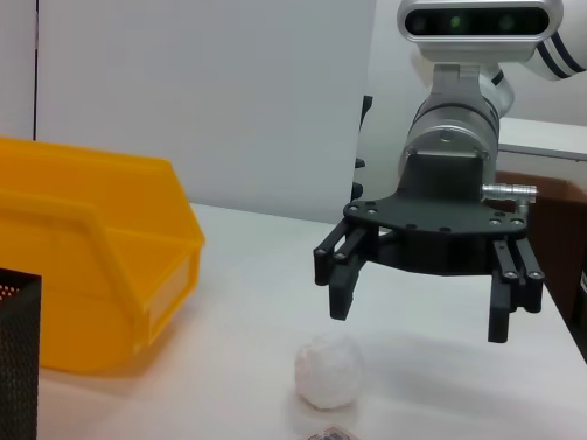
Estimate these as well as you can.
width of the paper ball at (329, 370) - 4.4 cm
